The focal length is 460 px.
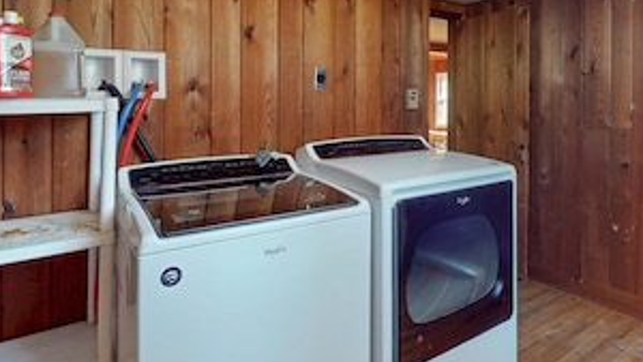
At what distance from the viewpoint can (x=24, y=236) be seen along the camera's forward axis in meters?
1.47

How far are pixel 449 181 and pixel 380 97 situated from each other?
3.31 ft

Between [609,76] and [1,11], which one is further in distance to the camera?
[609,76]

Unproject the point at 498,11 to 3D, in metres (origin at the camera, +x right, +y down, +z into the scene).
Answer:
(1.34, -1.27, 3.07)

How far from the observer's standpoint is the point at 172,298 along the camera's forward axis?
122 cm

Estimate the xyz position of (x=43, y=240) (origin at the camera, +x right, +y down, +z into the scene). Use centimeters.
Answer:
(-71, 13, 141)

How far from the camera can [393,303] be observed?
156 centimetres

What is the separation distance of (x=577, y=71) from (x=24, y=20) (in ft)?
9.23

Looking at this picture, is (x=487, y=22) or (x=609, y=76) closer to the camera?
(x=609, y=76)

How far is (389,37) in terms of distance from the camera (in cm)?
248

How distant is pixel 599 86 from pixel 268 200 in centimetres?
222

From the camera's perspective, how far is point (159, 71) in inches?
74.8

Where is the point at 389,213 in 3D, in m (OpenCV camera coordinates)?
(0.24, 0.09, 1.51)

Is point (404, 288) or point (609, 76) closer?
point (404, 288)

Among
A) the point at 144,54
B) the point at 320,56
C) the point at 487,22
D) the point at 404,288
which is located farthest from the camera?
the point at 487,22

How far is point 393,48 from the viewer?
2510 mm

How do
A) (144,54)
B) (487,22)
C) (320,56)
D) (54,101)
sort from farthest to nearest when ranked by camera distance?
(487,22)
(320,56)
(144,54)
(54,101)

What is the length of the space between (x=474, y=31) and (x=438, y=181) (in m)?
2.21

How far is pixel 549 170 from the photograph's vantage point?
2.91 m

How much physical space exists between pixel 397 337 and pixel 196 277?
713mm

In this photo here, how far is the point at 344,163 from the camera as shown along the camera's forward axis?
1.87m

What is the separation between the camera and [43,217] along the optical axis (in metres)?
1.71

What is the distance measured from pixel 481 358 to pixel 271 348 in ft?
3.04
